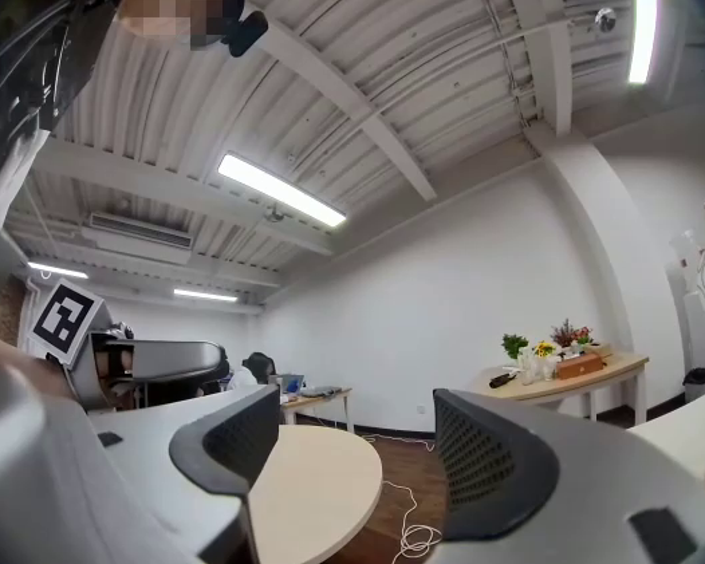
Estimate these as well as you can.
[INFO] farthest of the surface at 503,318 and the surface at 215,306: The surface at 215,306
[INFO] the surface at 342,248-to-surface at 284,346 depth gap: 0.83 metres
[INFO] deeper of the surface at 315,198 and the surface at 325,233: The surface at 325,233
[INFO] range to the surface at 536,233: 1.60 metres
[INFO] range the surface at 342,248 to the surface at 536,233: 2.55 metres
